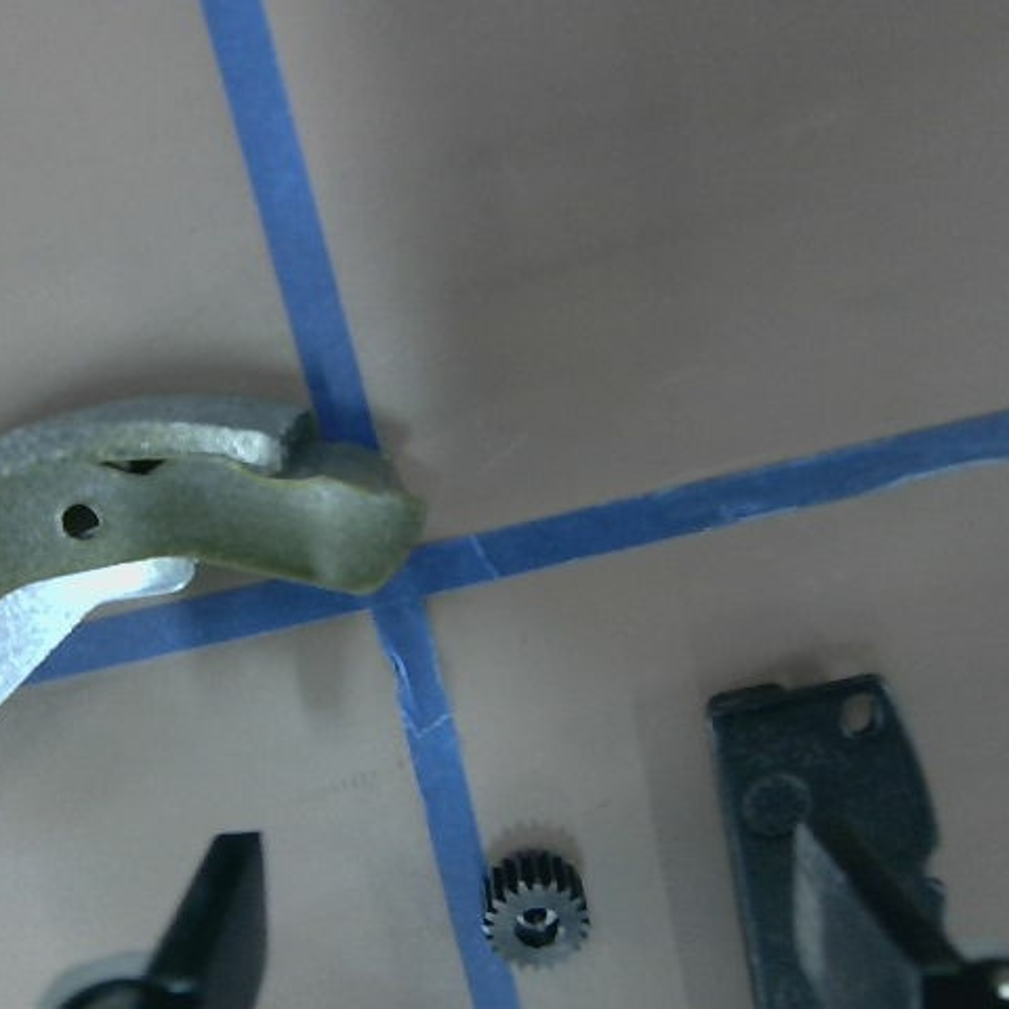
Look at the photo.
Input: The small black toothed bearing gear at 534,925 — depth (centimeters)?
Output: 20 centimeters.
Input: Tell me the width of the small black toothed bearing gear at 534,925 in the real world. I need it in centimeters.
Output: 2 centimeters.
